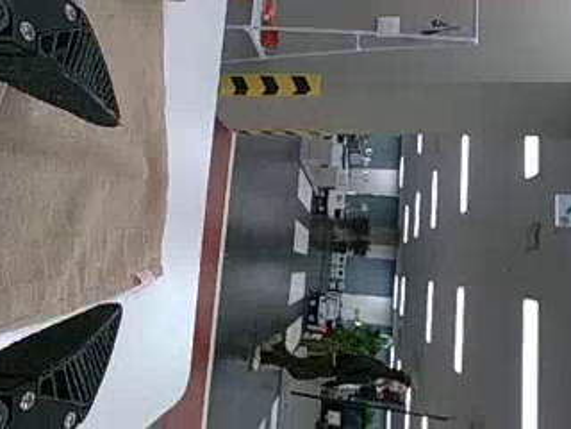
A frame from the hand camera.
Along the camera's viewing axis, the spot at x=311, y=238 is 916 centimetres out.
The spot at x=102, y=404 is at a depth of 41 centimetres.
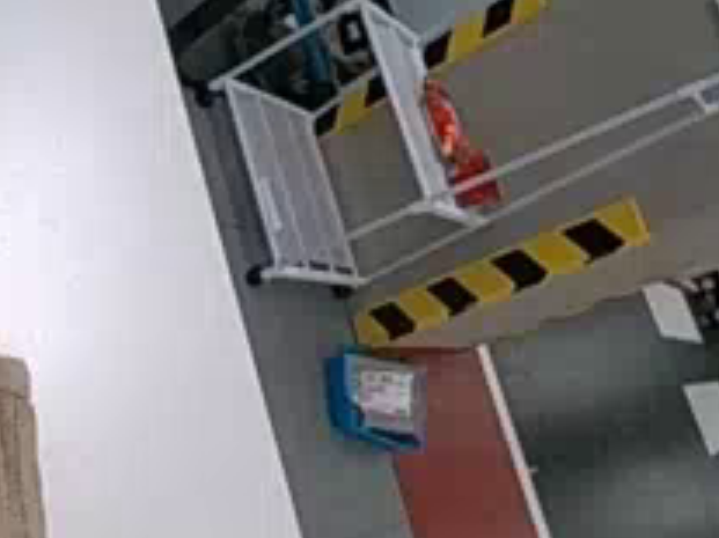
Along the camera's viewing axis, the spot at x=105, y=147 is 36 centimetres out.
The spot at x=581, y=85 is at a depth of 189 centimetres.
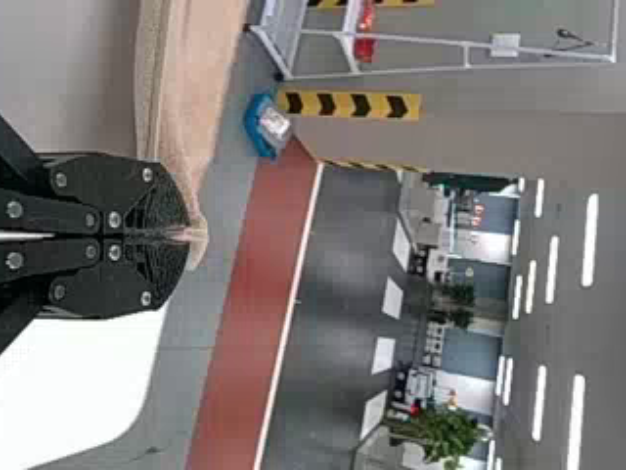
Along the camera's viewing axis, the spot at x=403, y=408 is 866 centimetres out.
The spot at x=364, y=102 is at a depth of 218 centimetres.
